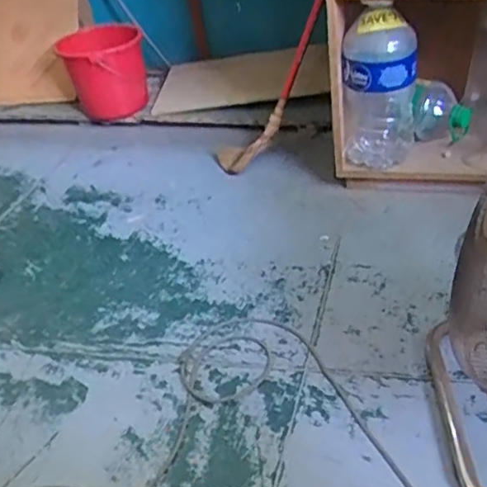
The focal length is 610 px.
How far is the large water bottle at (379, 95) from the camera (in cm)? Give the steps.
Edge pixels: (379, 0), (379, 169)
True span: about 40.9 cm
Span in the image = 169 - 0 = 169 px
Distance from the camera = focal length * true span / span in the image = 610 * 40.9 / 169 = 147.6 cm
